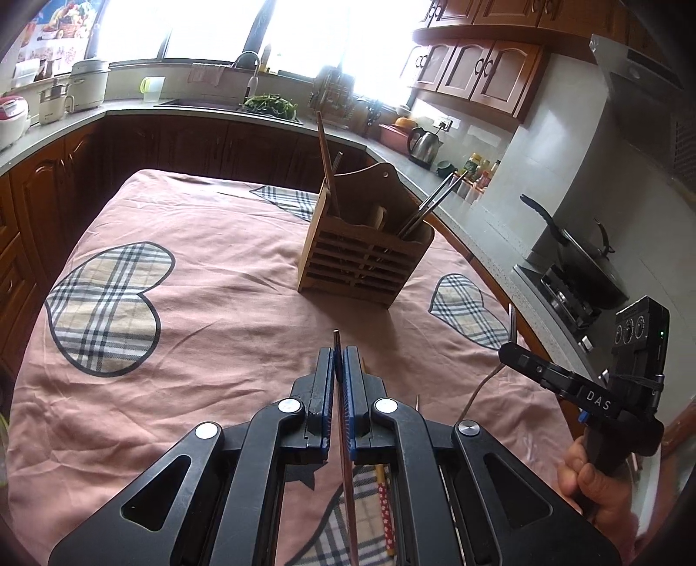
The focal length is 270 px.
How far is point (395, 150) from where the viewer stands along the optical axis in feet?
5.100

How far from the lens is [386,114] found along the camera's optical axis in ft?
5.373

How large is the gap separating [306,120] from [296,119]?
0.109 meters

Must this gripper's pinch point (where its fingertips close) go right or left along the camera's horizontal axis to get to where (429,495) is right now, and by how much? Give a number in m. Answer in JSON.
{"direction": "right", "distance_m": 0.022}

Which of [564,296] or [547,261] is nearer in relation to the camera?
[564,296]

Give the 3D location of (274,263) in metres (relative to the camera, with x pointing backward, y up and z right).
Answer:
(-0.381, 0.032, -0.088)

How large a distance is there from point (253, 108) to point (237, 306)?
1.373 meters

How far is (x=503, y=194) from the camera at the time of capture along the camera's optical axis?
877 mm

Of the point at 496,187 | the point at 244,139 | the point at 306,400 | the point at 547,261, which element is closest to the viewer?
the point at 306,400

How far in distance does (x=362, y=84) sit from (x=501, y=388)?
2.126 meters

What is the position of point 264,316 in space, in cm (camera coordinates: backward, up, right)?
(-30.3, -3.6, -8.1)

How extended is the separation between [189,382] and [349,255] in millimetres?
231

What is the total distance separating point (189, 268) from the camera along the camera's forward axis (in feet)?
1.024

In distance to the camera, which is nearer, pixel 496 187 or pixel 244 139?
pixel 496 187

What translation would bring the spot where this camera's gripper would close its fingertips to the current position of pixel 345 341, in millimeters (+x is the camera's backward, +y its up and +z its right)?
(-188, -33, 13)

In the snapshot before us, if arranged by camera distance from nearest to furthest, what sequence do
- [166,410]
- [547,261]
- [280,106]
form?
[166,410] < [547,261] < [280,106]

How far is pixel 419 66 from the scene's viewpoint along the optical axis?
124.6cm

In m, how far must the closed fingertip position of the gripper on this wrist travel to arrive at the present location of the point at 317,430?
0.058

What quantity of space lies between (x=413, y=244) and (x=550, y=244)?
790mm

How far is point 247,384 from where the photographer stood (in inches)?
9.14

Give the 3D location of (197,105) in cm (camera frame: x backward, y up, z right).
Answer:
(-116.1, 106.0, -81.0)

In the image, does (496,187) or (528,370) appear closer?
(528,370)

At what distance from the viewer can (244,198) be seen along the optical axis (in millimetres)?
501

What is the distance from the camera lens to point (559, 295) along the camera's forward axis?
0.606 meters

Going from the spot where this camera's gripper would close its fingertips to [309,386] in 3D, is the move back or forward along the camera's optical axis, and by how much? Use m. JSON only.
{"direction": "back", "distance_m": 0.035}

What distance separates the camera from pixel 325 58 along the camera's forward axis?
56.02 inches

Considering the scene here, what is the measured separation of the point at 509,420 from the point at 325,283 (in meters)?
0.330
